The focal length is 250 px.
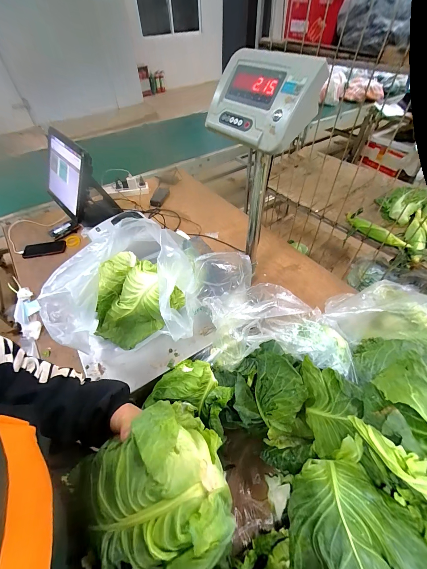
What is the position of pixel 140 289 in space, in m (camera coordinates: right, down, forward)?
(-0.174, 0.011, 0.585)

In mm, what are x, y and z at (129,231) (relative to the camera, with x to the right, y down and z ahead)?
(-226, -142, 659)

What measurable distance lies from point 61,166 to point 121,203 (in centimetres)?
33.1

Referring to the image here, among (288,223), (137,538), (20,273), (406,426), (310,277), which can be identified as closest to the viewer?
(137,538)

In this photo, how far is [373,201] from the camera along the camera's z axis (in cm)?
133.3

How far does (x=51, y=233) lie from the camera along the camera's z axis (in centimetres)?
109.1

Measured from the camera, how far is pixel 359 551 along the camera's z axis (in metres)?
0.339

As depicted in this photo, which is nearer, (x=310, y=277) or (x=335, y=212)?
(x=310, y=277)

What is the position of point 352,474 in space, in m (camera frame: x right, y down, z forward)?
(0.233, 0.318, 0.412)

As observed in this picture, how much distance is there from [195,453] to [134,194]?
48.13 inches

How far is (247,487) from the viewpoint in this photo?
538 millimetres

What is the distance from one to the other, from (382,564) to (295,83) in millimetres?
734

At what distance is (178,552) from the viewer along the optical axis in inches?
9.75

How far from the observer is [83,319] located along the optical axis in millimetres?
531

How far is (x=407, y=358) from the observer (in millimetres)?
452

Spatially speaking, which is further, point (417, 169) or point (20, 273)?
point (417, 169)

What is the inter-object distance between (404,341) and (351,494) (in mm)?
321

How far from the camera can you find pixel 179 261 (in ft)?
1.724

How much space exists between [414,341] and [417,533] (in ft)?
1.089

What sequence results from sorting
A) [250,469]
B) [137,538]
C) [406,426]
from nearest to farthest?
1. [137,538]
2. [406,426]
3. [250,469]

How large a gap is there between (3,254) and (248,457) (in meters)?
2.161

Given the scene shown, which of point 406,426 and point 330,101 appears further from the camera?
point 330,101

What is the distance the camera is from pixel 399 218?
118.4 centimetres
